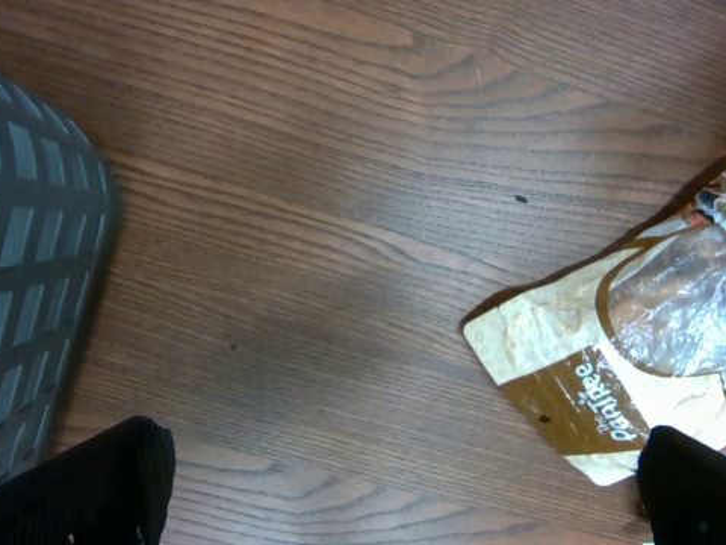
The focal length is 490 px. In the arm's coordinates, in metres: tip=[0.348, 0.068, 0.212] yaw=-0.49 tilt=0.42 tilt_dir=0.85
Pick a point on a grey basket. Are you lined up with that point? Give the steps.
Grey basket: pixel (15, 189)
Where the gripper would land: (367, 308)
Offset right in the image ≈ -0.134 m
Offset up in the image ≈ 0.059 m
Image right, in the arm's axes = (cos(yaw), sin(yaw)) = (cos(-0.49), sin(-0.49)) = (0.882, -0.471)
Image up, in the arm's axes = (-sin(yaw), cos(yaw)) = (0.471, 0.882)
Move = offset right × image right + offset up × image up = -0.134 × (0.882, -0.471) + 0.059 × (0.471, 0.882) = (-0.090, 0.115) m
New position = tip + move = (0.348, 0.068) + (-0.090, 0.115) = (0.258, 0.183) m
Distance to move = √((-0.090)² + 0.115²) = 0.146 m
Lined up (within 0.02 m)? 0.146 ≥ 0.02, so no
